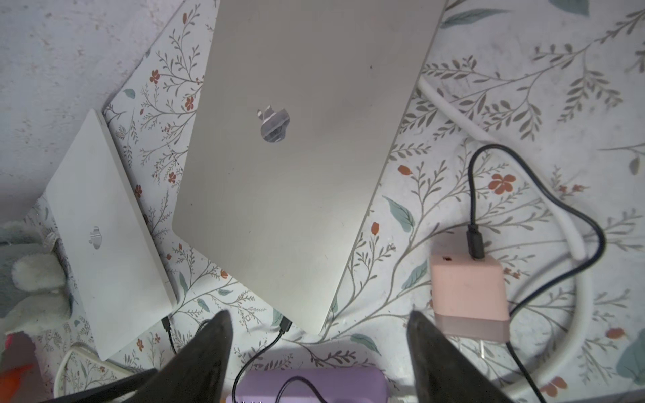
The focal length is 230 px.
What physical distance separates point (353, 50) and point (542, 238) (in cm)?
18.1

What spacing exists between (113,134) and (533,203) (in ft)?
1.642

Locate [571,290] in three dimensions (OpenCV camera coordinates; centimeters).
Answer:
(16.2, 5.6, 14.5)

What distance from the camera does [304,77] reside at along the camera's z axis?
19.4 cm

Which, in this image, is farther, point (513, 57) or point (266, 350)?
point (266, 350)

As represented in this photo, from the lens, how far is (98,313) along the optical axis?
35.0cm

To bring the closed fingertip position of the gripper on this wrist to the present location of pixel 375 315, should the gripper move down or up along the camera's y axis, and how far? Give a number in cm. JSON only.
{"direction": "down", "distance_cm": 4.5}

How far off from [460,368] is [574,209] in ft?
0.467

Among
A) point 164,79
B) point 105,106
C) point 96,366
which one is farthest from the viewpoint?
point 96,366

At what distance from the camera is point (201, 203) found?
252 millimetres

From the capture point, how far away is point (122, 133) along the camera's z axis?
33.0 centimetres

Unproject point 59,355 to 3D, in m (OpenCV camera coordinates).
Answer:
(-0.515, 0.291, 0.445)

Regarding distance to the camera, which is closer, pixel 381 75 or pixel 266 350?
pixel 381 75

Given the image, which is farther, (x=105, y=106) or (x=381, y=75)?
(x=105, y=106)

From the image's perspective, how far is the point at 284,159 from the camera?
20.6cm

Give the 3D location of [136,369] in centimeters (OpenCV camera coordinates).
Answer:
(-27.9, 24.4, 34.2)

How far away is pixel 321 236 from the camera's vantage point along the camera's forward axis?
195mm

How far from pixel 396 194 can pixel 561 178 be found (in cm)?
10.1

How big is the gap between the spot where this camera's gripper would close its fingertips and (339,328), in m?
0.131

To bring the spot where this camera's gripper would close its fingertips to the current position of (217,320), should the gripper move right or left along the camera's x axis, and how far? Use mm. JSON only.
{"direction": "left", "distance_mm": 40}

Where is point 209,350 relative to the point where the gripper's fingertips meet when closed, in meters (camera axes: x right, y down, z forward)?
(-0.038, -0.002, -0.018)

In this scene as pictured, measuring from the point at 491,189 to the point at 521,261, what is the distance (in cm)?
4.9

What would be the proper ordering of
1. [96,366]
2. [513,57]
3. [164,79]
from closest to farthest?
[513,57]
[164,79]
[96,366]

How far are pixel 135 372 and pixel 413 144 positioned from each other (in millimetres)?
486

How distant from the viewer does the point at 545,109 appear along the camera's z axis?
0.479ft

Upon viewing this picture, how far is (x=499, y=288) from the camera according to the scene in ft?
0.455

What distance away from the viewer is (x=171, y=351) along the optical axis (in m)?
0.307
